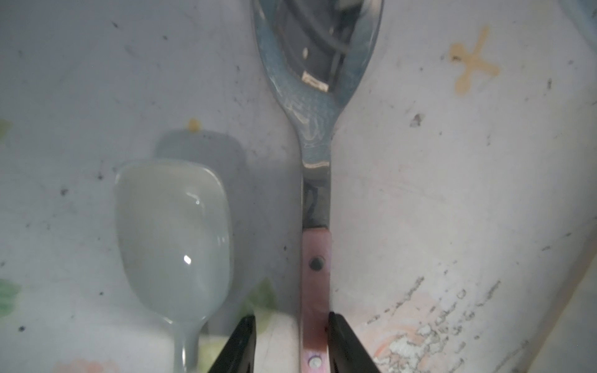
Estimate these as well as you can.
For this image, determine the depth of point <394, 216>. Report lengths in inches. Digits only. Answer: 3.7
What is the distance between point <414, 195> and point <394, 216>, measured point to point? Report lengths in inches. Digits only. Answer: 0.5
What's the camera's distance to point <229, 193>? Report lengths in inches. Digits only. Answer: 3.3
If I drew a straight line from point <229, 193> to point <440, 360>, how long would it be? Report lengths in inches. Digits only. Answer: 5.5
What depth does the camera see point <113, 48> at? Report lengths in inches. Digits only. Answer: 2.8
